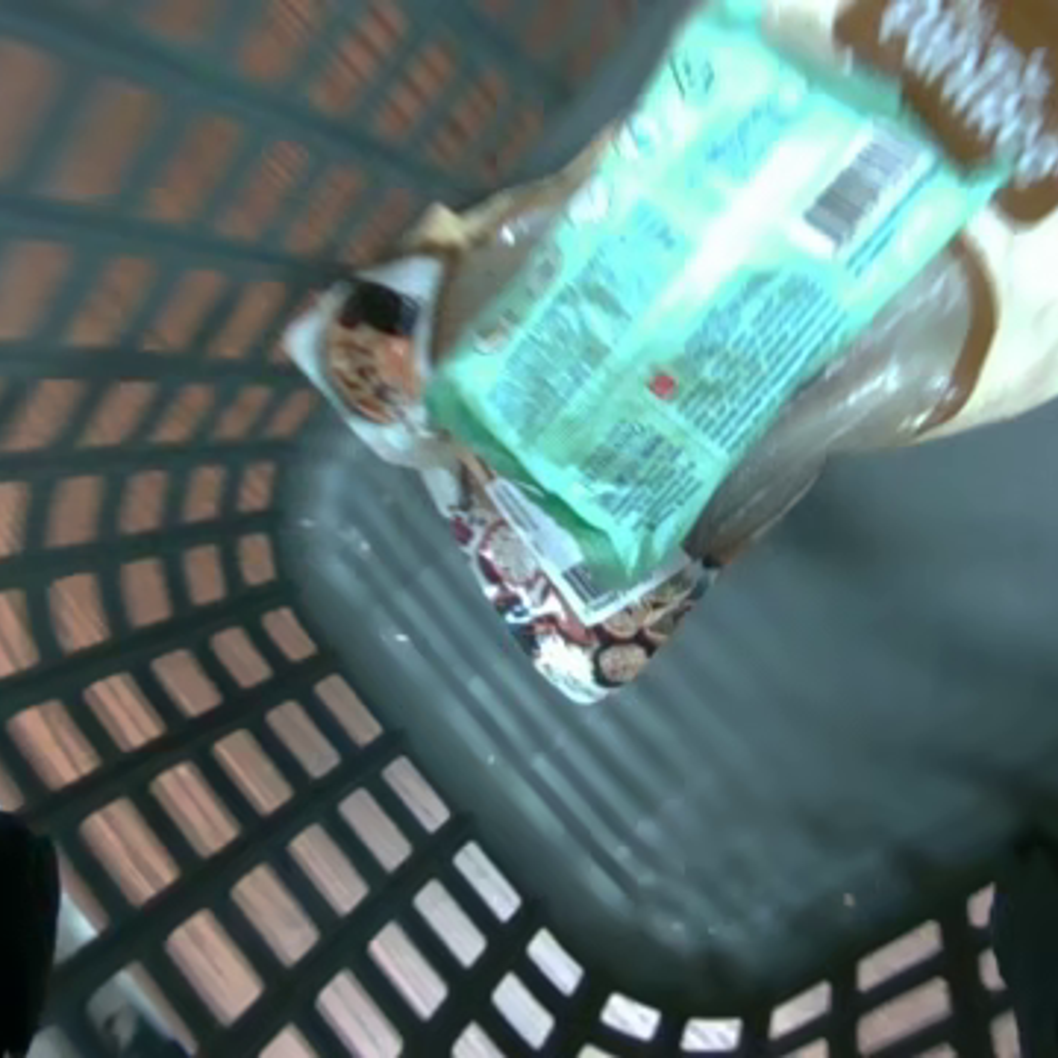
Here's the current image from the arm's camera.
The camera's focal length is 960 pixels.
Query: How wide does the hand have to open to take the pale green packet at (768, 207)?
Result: 6.9 centimeters
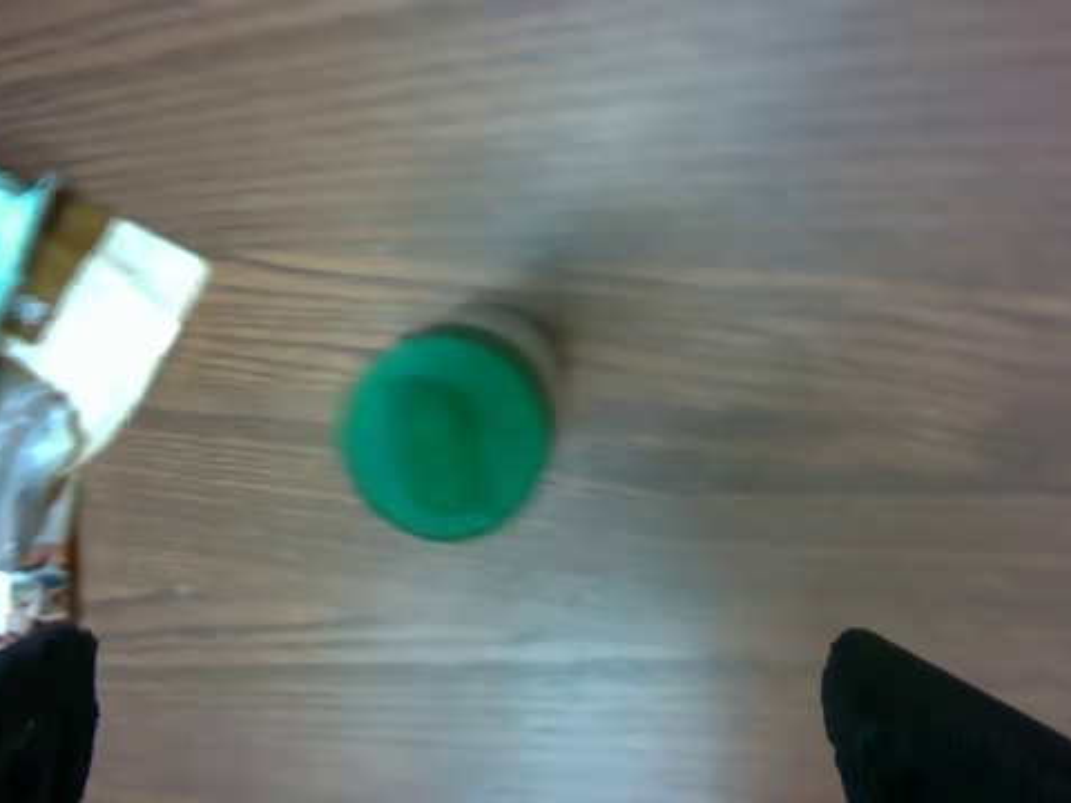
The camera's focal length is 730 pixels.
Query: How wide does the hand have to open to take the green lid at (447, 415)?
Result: 6.6 centimeters
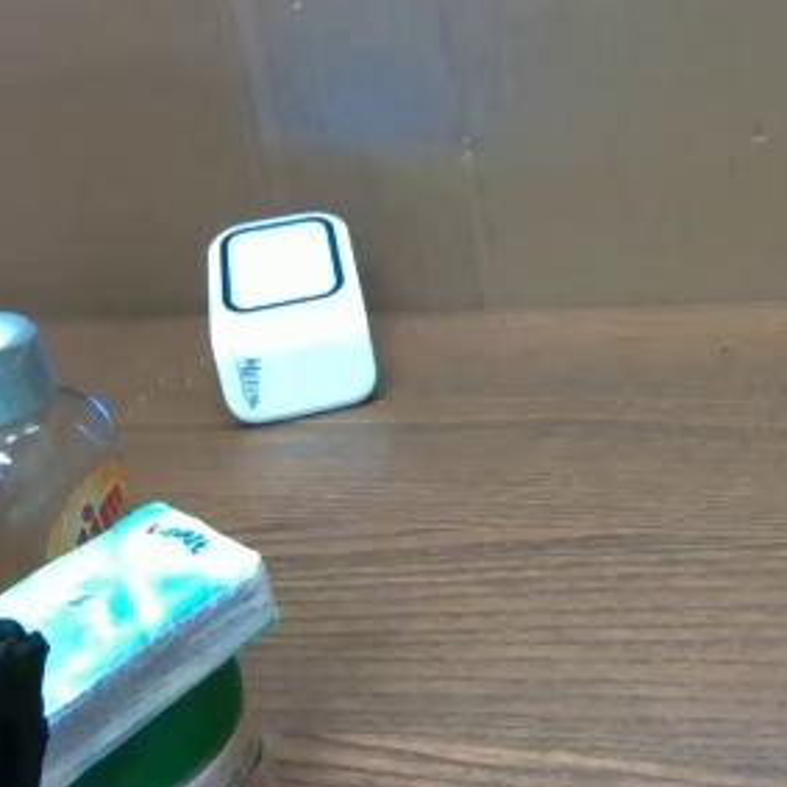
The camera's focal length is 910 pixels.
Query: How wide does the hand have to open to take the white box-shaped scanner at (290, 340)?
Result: 8.9 centimeters
